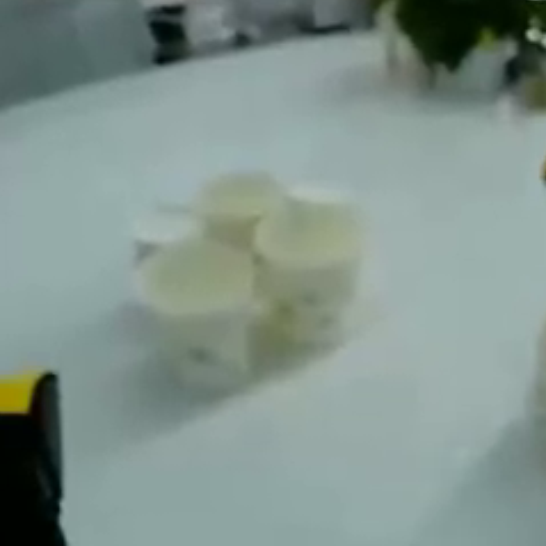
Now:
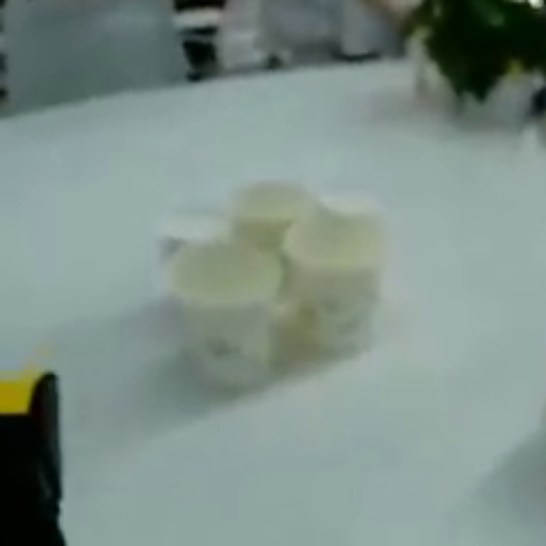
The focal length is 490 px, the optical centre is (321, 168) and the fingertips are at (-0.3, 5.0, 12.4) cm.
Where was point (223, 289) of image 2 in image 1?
[196, 294]
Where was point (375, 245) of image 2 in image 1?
[349, 236]
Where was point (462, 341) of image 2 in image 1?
[442, 328]
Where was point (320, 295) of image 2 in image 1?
[297, 291]
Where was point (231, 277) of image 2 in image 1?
[203, 282]
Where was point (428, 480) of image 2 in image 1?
[411, 476]
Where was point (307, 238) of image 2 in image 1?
[278, 234]
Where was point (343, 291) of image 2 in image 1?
[320, 284]
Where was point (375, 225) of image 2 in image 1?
[349, 214]
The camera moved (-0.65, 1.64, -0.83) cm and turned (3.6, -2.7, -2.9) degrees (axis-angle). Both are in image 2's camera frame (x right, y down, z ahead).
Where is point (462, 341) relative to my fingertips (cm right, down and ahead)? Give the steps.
Match in image 1: (442, 328)
Lens distortion: too large to triangulate
Depth by eye ≈ 34.6 cm
Right of the camera ≈ 10.8 cm
Down from the camera ≈ 13.2 cm
Offset = (right, down, depth) − fingertips = (10.8, 13.2, 34.6) − (-0.3, 5.0, 12.4) = (11.1, 8.2, 22.2) cm
Between the fingers? no
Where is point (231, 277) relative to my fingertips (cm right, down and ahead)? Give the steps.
Match in image 1: (203, 282)
Lens distortion: small
With the camera's turn undone = (203, 282) rotated by (-3.6, 2.7, 2.9) degrees = (219, 308)
Parallax in y = 308 − 277 = 31 px
Pixels from centre = 308 − 168 = 140 px
Depth = (focal length × move down − pixels from centre × move ahead) ÷ parallax = (490 × 1.64 − 140 × (-0.83)) ÷ 31 = (803.6 − (-116.2)) ÷ 31 = 919.8 ÷ 31 = 29.7 cm
Right of the camera ≈ -5.6 cm
Down from the camera ≈ 6.8 cm
Offset = (right, down, depth) − fingertips = (-5.6, 6.8, 29.7) − (-0.3, 5.0, 12.4) = (-5.3, 1.8, 17.3) cm
Between the fingers? no
